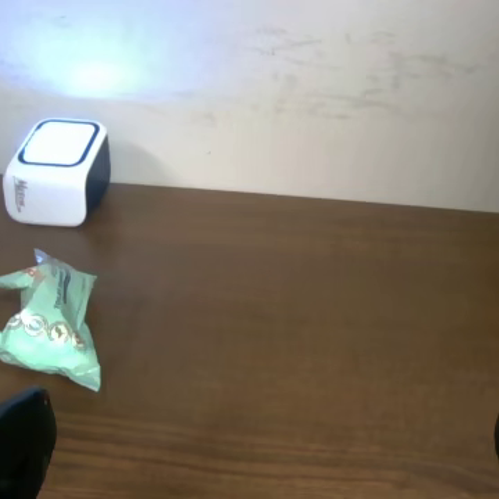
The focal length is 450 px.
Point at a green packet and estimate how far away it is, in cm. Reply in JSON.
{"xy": [45, 338], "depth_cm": 29.8}
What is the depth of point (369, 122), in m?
0.577
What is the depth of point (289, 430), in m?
0.292
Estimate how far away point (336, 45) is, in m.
0.533
